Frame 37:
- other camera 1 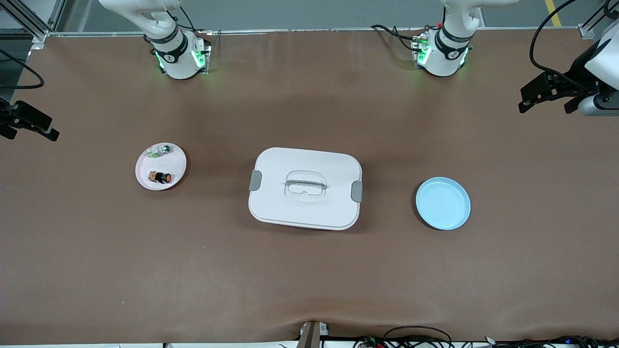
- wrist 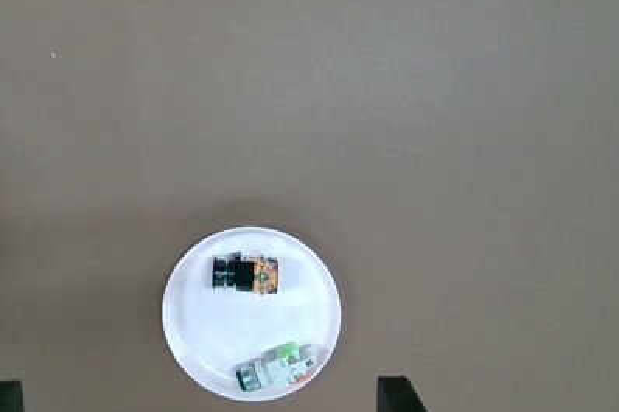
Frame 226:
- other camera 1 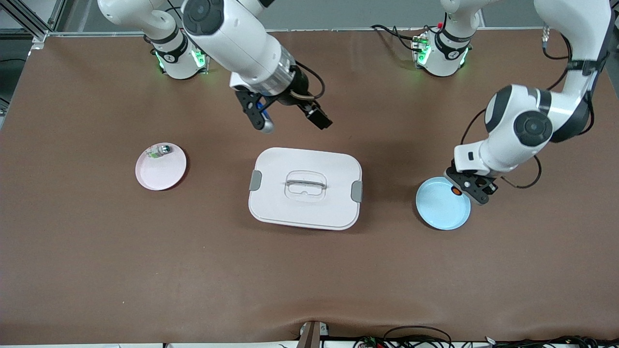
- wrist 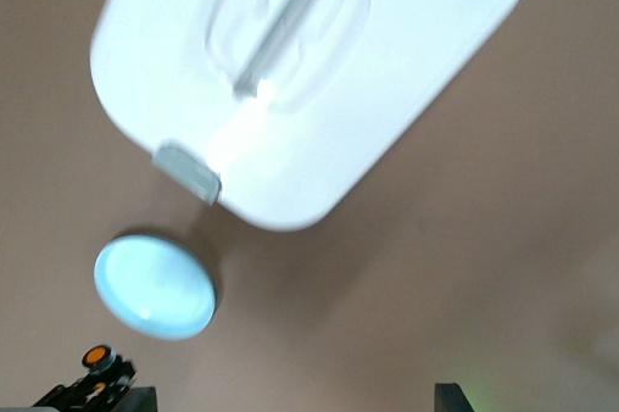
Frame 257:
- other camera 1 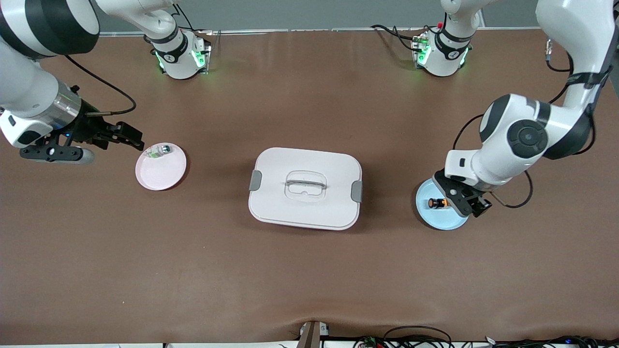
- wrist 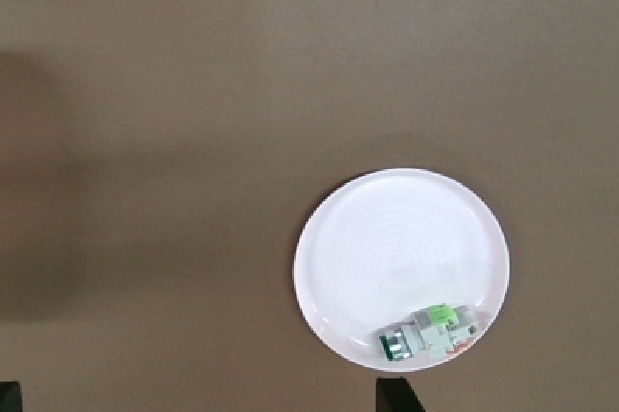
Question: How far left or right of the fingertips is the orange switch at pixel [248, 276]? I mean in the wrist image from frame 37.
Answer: Right by 2.3 cm.

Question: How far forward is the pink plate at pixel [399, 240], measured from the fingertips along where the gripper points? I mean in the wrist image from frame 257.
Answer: About 36.2 cm.

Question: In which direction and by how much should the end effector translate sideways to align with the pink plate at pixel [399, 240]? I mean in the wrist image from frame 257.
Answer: Right by 15.4 cm.

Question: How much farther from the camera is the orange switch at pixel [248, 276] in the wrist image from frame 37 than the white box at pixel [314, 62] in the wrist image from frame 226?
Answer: 24.8 cm.

